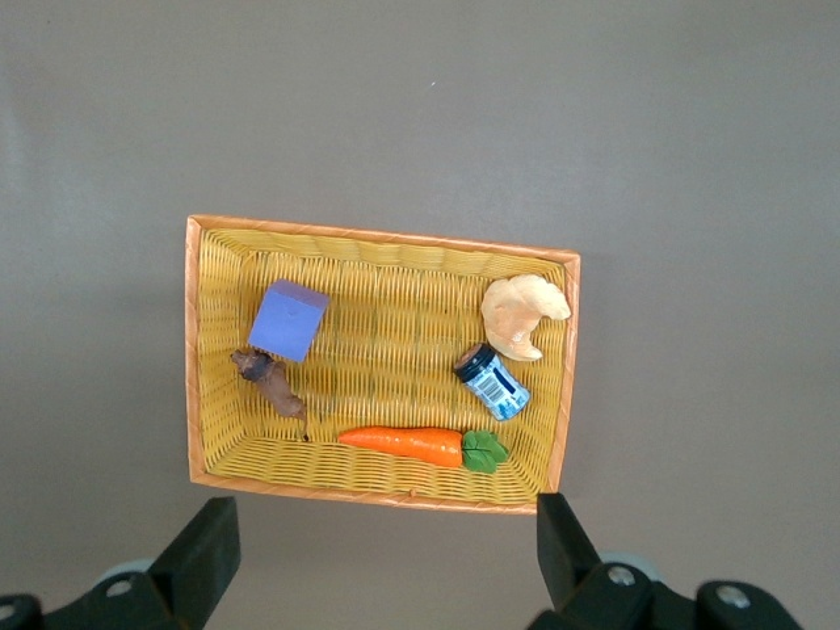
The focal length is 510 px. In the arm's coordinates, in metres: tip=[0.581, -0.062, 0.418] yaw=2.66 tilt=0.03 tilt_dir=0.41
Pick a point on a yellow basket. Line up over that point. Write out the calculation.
Yellow basket: pixel (403, 315)
Going straight down, the gripper lands at: (416, 319)
Offset right in the picture ≈ -0.014 m
Offset up in the picture ≈ 0.004 m
Picture right, in the arm's axes = (cos(yaw), sin(yaw)) = (cos(2.66), sin(2.66)) = (-0.886, 0.463)
Picture up, in the arm's axes = (-sin(yaw), cos(yaw)) = (-0.463, -0.886)
Move = offset right · picture right + offset up · picture up = -0.014 · (-0.886, 0.463) + 0.004 · (-0.463, -0.886) = (0.011, -0.010) m
Target = tip + move = (0.581, -0.062) + (0.011, -0.010) = (0.592, -0.072) m
Length of the move = √(0.011² + (-0.010)²) = 0.015 m
Lined up before moving (within 0.02 m)? 0.015 < 0.02, so yes
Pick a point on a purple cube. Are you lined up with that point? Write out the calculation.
Purple cube: pixel (290, 314)
Going straight down, the gripper lands at: (416, 319)
Offset right in the picture ≈ -0.124 m
Offset up in the picture ≈ 0.017 m
Picture right, in the arm's axes = (cos(yaw), sin(yaw)) = (cos(2.66), sin(2.66)) = (-0.886, 0.463)
Picture up, in the arm's axes = (-sin(yaw), cos(yaw)) = (-0.463, -0.886)
Move = offset right · picture right + offset up · picture up = -0.124 · (-0.886, 0.463) + 0.017 · (-0.463, -0.886) = (0.102, -0.072) m
Target = tip + move = (0.581, -0.062) + (0.102, -0.072) = (0.683, -0.134) m
Length of the move = √(0.102² + (-0.072)²) = 0.125 m
Lined up (within 0.02 m)? 0.125 ≥ 0.02, so no
